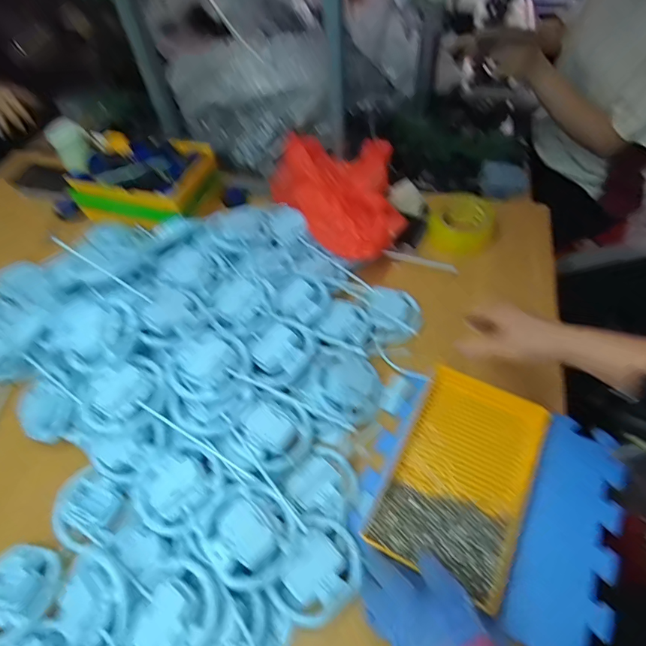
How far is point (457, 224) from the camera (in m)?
0.771
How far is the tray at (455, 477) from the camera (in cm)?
52.3
